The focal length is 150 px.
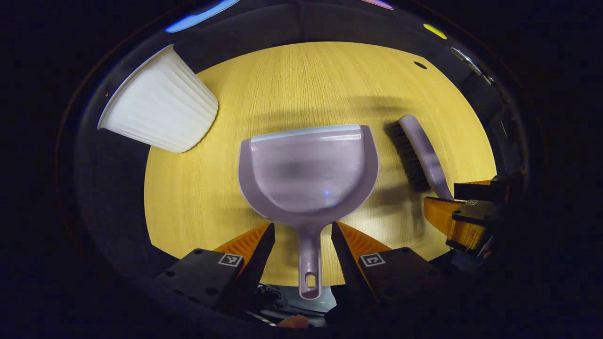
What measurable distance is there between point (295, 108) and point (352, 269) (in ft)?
0.71

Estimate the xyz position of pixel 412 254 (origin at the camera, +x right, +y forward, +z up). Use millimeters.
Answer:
(69, 60, -58)

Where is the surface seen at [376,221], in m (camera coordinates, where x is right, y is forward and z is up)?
(0.090, 0.155, -0.068)

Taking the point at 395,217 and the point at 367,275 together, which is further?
the point at 395,217

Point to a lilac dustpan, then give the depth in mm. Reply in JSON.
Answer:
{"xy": [306, 169], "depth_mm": 171}

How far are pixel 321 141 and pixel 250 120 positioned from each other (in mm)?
115

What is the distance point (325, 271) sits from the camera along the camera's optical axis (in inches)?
6.03

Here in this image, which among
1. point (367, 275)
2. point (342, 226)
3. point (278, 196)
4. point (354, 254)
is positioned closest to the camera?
point (367, 275)

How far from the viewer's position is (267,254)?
0.11m

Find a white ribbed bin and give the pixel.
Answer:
(160, 103)

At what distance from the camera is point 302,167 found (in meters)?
0.17

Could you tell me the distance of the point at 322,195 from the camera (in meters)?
0.16

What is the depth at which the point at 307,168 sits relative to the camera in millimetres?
171

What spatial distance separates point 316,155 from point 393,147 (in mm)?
103

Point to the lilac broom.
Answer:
(421, 150)

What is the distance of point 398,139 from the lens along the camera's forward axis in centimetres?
16.7

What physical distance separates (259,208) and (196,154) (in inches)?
6.49

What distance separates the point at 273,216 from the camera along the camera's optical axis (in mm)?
149

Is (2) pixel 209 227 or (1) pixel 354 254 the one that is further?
(2) pixel 209 227

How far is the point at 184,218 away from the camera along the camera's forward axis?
0.638 feet

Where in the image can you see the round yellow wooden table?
(292, 84)
